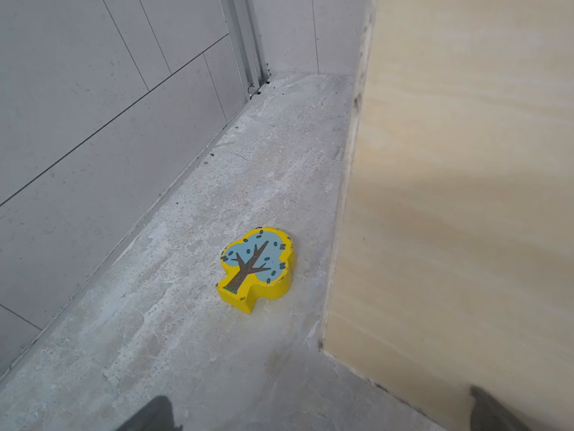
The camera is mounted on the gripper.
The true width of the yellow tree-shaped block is 52 millimetres.
